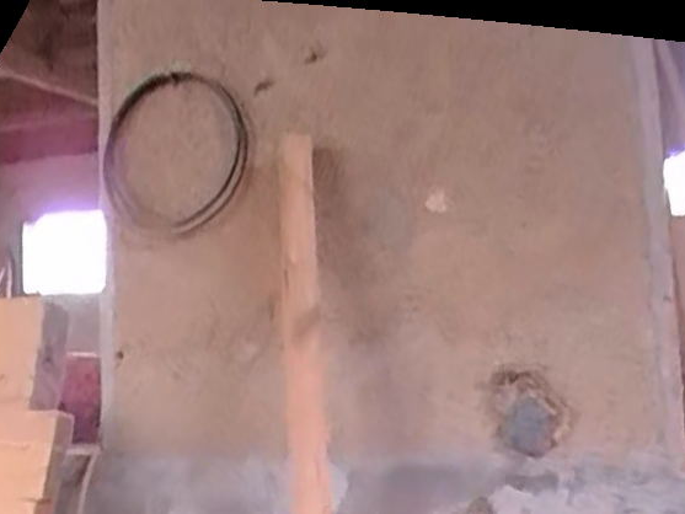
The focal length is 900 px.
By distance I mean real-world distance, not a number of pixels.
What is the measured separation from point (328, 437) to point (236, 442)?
18.3 cm

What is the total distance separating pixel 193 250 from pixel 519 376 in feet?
2.14

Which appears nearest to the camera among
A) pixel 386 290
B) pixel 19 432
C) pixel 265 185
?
pixel 386 290

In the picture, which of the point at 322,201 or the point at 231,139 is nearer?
the point at 322,201

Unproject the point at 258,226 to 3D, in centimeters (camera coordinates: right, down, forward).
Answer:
(-14.8, -5.3, 160.5)

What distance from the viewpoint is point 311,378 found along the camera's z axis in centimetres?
154.4

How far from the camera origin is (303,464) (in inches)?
62.83

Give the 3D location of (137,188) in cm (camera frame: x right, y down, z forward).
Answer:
(-41.3, -13.7, 183.4)

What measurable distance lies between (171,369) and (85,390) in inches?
7.90

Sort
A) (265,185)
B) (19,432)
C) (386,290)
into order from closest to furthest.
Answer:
(386,290), (265,185), (19,432)

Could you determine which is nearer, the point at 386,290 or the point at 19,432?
the point at 386,290

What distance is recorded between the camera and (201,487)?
1.69 metres

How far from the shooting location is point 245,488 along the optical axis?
1.65 meters

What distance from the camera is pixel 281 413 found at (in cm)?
159.4

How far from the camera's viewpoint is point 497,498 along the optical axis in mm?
1602

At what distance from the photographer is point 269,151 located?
5.239ft

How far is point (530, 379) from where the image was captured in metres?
1.58

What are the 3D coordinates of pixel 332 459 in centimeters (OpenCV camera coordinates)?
(-1.7, 35.4, 158.6)

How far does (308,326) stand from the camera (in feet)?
4.99

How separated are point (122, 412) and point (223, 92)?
0.64m

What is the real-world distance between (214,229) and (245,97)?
252mm

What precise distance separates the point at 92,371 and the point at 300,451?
478 mm

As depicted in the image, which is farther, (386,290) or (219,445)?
(219,445)
